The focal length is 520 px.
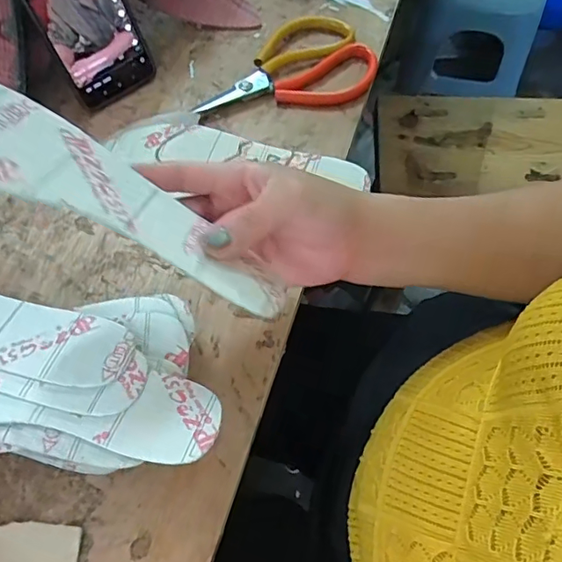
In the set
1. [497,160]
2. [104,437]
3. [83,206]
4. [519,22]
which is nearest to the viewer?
[83,206]

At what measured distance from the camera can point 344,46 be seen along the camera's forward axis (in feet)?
1.65

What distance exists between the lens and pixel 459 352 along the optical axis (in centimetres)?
37.8

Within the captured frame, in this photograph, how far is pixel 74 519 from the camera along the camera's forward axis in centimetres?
32.1

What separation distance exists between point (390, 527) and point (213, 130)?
0.34 meters

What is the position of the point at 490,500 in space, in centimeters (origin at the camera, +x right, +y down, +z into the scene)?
(10.1, 10.7, 24.4)

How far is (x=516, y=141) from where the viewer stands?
79.9 cm

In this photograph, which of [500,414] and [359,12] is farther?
[359,12]

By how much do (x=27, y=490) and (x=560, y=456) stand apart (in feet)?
1.03

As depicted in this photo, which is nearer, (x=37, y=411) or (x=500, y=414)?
(x=500, y=414)

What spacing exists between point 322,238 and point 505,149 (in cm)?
59.1

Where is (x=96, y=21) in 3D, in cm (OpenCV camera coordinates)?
(-15.5, -21.6, 44.9)

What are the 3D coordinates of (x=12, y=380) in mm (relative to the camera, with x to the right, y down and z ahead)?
(-159, 60, 303)

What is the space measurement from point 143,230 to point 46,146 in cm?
6.4

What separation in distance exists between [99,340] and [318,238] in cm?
15.1

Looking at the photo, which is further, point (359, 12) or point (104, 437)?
point (359, 12)

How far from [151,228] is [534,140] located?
72.0 centimetres

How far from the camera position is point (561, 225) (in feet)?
1.18

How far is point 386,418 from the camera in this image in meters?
0.38

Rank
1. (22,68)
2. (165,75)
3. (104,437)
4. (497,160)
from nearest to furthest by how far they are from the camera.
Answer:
(104,437), (22,68), (165,75), (497,160)

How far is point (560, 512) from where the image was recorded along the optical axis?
0.663ft

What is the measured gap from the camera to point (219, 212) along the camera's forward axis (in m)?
0.32

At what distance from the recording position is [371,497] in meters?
0.34
